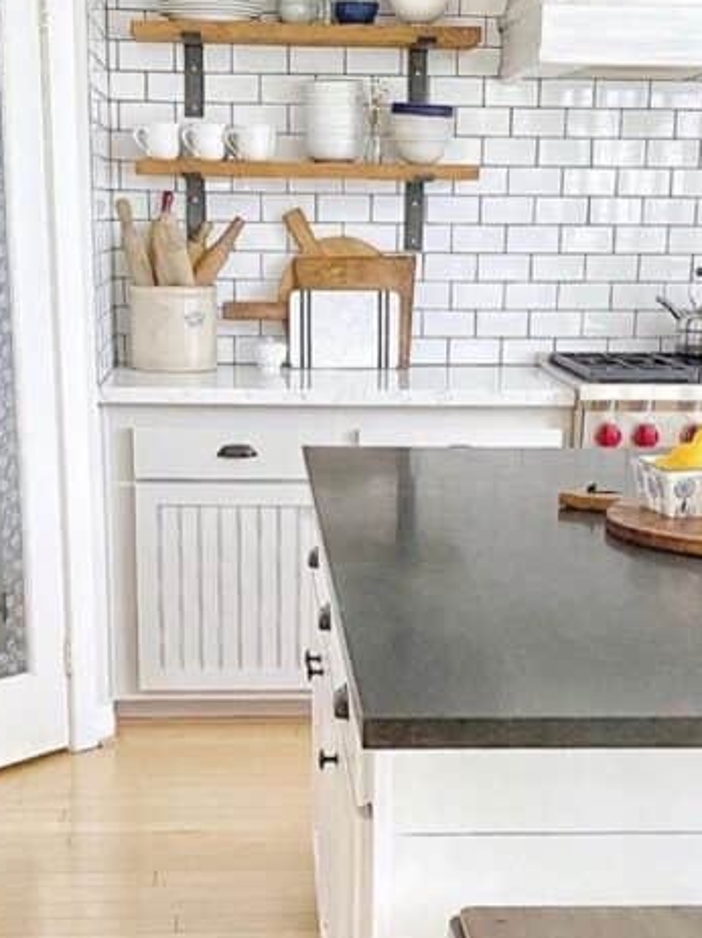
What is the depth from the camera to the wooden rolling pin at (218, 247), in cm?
466.8
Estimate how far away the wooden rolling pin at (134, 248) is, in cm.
464.8
